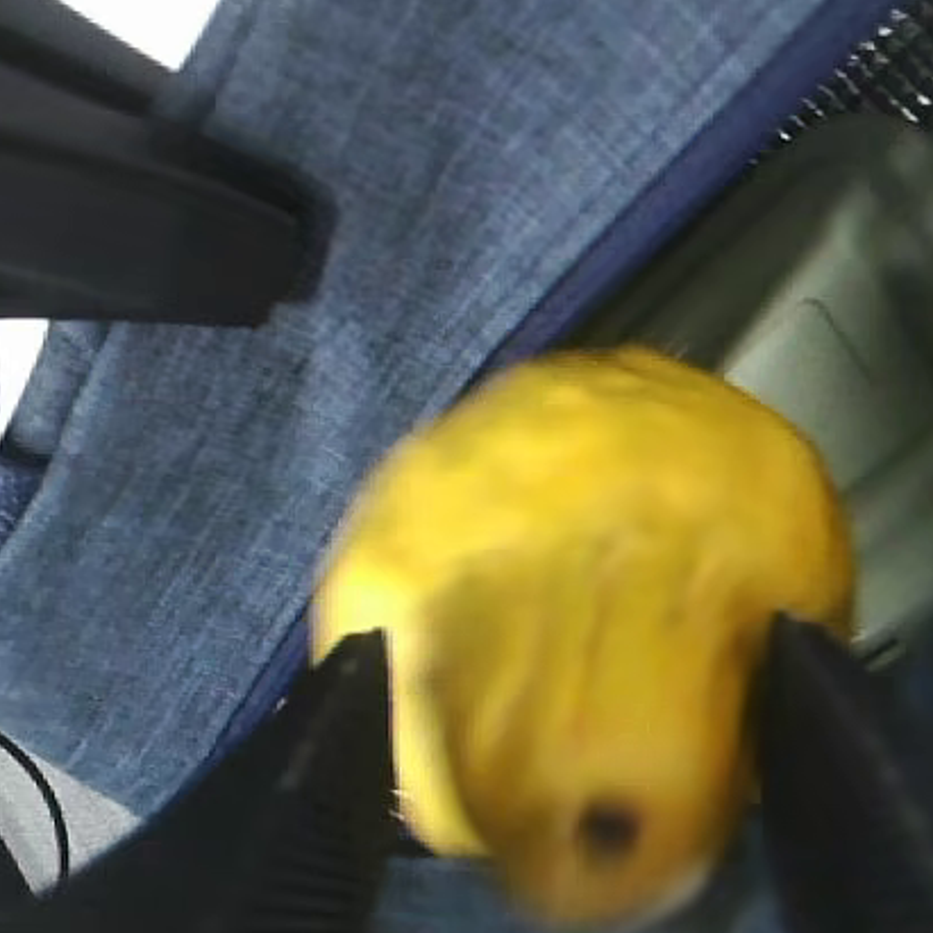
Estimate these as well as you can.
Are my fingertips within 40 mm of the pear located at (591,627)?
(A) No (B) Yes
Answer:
B
